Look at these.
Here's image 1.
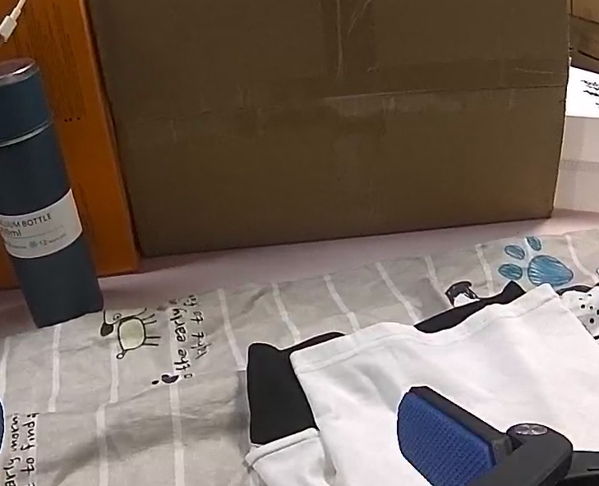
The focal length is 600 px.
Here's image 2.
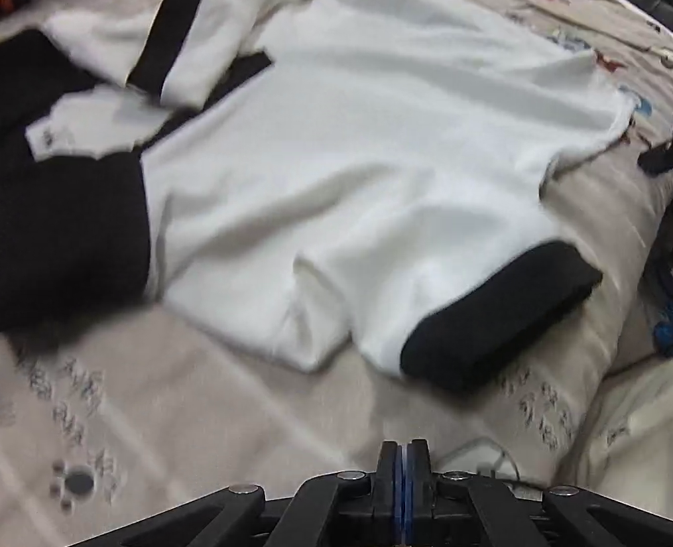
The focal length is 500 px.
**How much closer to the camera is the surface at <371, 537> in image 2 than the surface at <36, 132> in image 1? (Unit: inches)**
12.5 in

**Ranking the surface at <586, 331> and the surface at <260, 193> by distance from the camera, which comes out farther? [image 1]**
The surface at <260, 193>

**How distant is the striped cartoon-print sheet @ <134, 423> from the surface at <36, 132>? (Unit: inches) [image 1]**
8.5 in

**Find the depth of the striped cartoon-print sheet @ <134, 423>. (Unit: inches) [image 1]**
14.3 in

